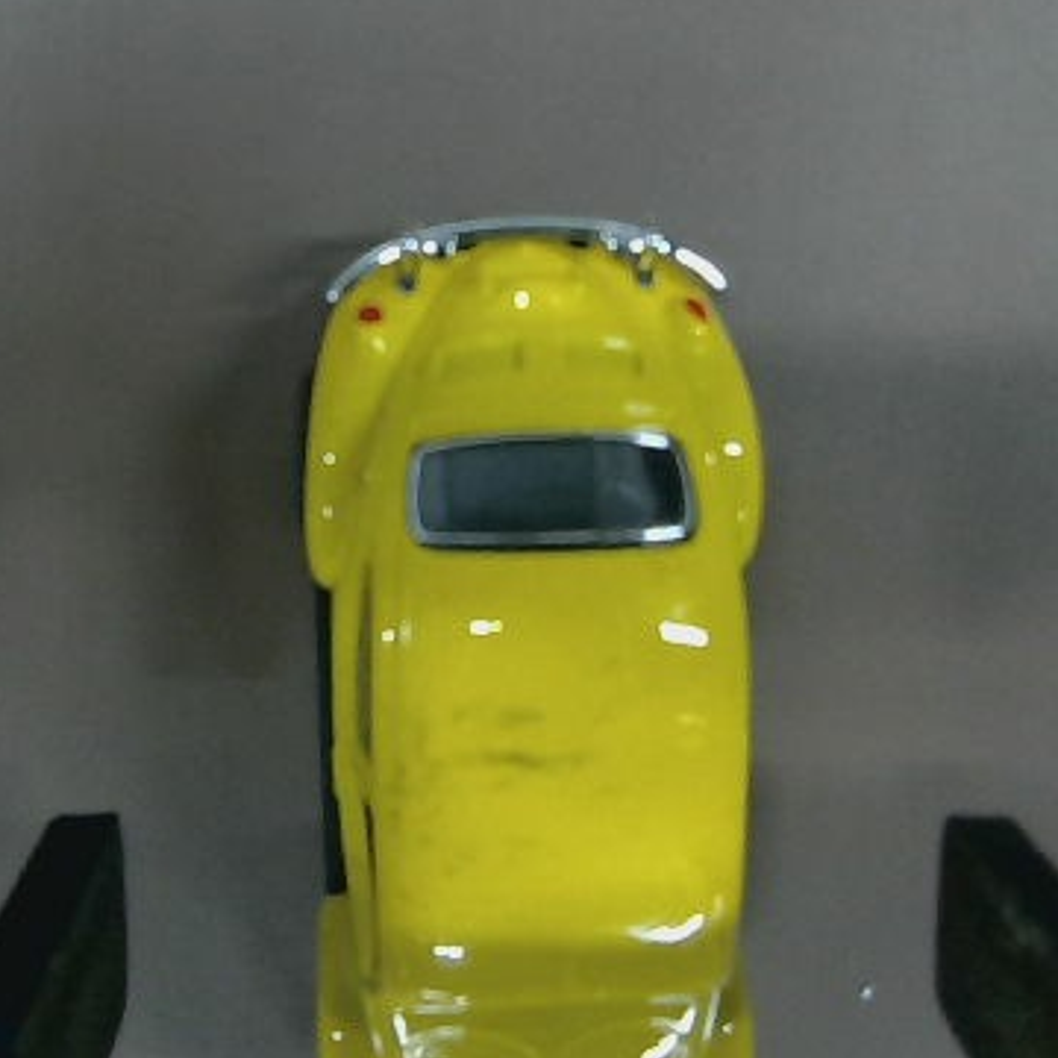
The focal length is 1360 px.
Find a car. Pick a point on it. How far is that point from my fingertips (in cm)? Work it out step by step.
Where the fingertips would meet: pixel (519, 852), depth ≈ 16.0 cm
Car: pixel (533, 483), depth ≈ 12.9 cm
Forward = object depth - fingertip depth = 12.9 - 16.0 = -3.1 cm
Right of the fingertips ≈ -0.1 cm
Down from the fingertips ≈ -4.6 cm
Straight-line distance = √(forward² + right² + down²) = √((-3.1)² + (-0.1)² + (-4.6)²) = 5.5 cm
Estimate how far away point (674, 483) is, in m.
0.13
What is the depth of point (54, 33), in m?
0.15
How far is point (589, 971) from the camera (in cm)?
13.0
